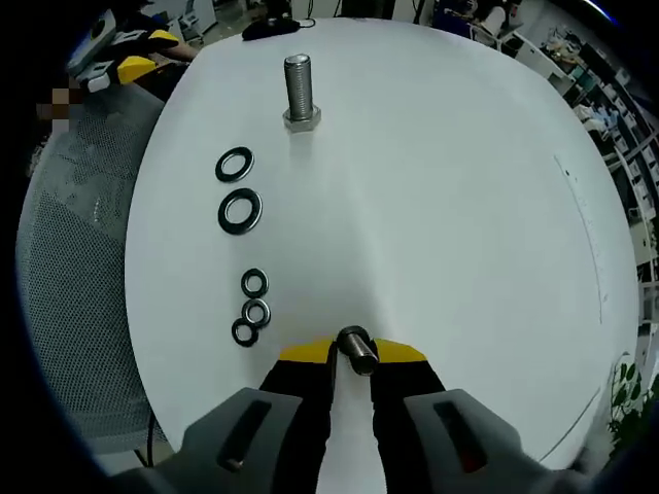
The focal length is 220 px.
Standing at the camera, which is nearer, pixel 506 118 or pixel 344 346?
pixel 344 346

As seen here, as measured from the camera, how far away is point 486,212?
0.501 feet

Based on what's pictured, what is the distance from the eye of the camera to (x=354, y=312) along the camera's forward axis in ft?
0.422

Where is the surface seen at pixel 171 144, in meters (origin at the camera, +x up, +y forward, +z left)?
(0.112, 0.164, 0.188)

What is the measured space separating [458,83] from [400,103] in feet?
0.455

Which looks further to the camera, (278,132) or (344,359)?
(278,132)

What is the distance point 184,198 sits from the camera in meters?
0.146

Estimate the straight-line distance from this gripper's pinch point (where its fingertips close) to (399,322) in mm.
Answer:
25

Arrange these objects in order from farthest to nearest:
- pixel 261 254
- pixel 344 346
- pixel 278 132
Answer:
1. pixel 278 132
2. pixel 261 254
3. pixel 344 346

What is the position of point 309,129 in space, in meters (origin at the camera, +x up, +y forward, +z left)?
(0.099, 0.164, 0.028)

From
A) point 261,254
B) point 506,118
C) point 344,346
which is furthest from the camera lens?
point 506,118

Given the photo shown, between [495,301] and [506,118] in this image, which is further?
[506,118]

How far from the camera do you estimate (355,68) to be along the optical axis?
202 millimetres

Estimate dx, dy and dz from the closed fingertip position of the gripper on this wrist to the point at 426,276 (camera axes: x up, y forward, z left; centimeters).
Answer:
(3.5, 0.9, -4.5)

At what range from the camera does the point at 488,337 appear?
12.6 cm

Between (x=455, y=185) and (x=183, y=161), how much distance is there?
249mm

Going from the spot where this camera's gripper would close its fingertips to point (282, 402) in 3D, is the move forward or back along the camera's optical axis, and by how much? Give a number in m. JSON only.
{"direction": "back", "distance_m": 0.075}

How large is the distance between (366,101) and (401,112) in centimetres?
3.6

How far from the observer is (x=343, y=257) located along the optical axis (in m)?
0.138

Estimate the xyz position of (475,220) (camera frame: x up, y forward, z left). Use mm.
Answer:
(20, 150, -105)

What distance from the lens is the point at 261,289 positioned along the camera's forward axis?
0.129 meters

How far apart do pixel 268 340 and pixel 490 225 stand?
18.7 centimetres

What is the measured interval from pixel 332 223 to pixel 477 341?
13.5cm

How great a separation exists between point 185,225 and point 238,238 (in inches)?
2.11

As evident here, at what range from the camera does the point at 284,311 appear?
12.7 cm

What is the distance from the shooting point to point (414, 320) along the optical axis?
12.8cm

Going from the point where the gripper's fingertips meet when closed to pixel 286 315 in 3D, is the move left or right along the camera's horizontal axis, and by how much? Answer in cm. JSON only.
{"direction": "left", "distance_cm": 4.6}
